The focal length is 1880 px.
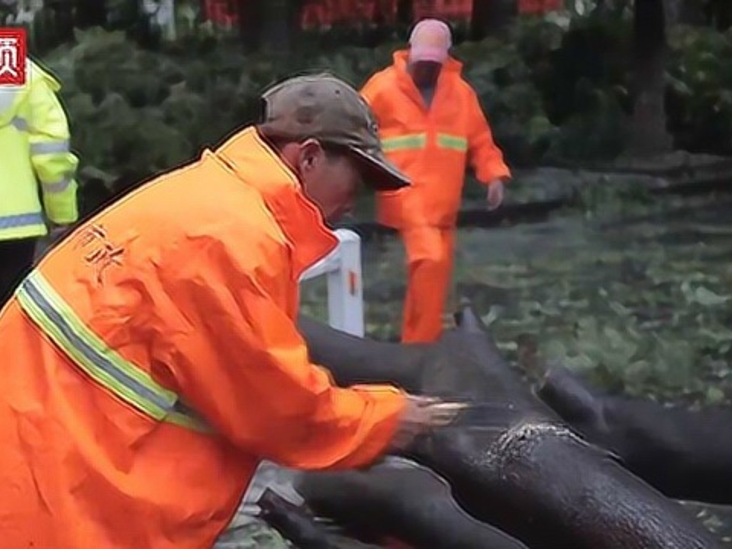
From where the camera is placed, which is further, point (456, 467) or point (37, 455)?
point (456, 467)

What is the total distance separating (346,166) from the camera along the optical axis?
3.40 m

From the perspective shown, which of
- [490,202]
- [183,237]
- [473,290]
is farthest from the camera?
[473,290]

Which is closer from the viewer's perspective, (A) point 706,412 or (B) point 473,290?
(A) point 706,412

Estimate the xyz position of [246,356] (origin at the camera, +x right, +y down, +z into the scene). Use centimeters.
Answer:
(-20, 14, 320)

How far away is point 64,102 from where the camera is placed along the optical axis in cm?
1452

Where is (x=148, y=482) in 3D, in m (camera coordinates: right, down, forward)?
(-0.38, 0.37, 3.31)

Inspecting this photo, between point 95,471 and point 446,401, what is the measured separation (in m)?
0.75

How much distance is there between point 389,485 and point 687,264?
796 cm

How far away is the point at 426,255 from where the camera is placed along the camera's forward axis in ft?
27.9

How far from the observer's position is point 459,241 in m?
14.2

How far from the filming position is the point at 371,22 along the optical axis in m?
20.0

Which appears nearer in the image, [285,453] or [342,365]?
[285,453]

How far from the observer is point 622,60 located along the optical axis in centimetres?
2051

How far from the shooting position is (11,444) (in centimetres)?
327

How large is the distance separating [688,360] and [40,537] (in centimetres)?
618

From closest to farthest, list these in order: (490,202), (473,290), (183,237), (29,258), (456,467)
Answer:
1. (183,237)
2. (456,467)
3. (29,258)
4. (490,202)
5. (473,290)

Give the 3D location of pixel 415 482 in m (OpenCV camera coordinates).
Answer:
(0.13, 0.53, 4.80)

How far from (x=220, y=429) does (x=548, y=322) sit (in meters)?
7.16

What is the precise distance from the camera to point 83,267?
3.29m

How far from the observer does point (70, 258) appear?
3.33 m

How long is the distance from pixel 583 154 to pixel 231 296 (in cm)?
1585

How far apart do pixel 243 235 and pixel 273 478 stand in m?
3.36
